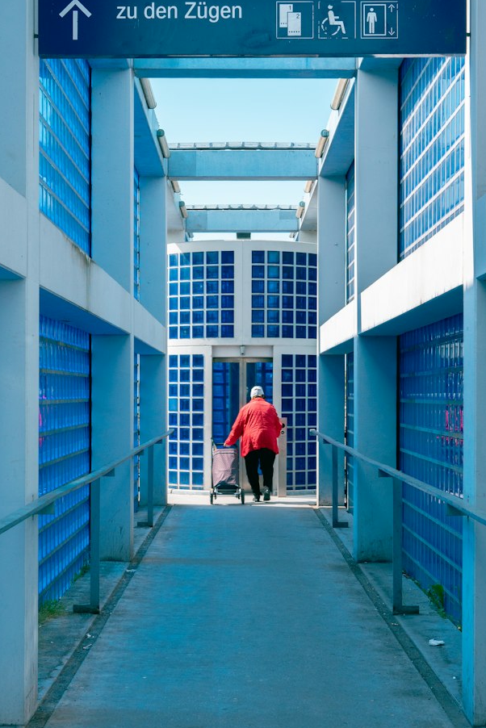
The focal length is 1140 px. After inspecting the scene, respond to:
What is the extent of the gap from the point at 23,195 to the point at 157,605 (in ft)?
12.8

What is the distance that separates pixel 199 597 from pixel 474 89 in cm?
465

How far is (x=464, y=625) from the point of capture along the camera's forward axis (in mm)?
5799

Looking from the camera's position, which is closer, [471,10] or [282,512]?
[471,10]

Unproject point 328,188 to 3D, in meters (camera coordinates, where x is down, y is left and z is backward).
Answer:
(-2.46, -1.21, -16.19)

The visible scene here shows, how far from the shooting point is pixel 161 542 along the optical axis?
11.9 metres

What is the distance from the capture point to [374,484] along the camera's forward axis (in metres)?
10.7

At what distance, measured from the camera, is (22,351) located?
18.2ft

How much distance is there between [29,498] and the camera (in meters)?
5.62

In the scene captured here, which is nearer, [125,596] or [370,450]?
[125,596]

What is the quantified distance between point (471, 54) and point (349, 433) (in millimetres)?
10224

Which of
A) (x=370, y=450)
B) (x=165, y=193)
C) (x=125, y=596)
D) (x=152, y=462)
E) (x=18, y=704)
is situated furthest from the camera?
(x=165, y=193)

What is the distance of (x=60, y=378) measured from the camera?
9.22 m

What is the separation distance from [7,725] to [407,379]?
579 centimetres

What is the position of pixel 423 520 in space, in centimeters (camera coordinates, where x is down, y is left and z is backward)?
(131, -152, -947)

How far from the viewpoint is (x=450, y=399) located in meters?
8.36

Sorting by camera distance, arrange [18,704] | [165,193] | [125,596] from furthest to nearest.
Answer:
[165,193] → [125,596] → [18,704]

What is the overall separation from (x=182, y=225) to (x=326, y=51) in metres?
15.4

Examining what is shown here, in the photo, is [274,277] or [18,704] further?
[274,277]

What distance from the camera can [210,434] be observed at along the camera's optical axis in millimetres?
18785

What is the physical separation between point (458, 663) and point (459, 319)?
8.47 ft

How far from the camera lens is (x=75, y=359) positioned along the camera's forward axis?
10.0 meters

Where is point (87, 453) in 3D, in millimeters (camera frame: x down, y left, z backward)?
(852, 1468, -10708)
